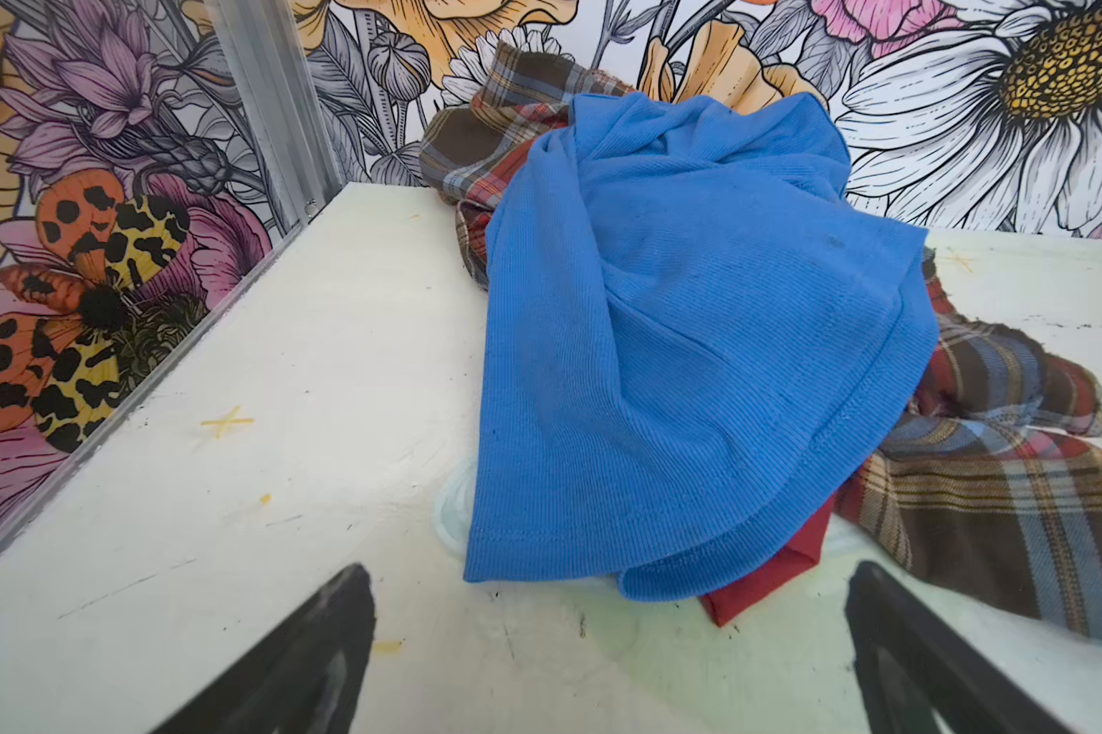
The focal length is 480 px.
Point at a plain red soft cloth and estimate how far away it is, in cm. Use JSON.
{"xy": [794, 560], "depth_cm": 19.8}
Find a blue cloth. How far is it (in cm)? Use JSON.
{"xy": [713, 321], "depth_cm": 19.0}
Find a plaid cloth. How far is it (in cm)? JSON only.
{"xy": [1009, 512], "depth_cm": 19.0}
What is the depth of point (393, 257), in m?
0.348
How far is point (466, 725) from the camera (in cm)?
15.9
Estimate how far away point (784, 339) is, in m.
0.185
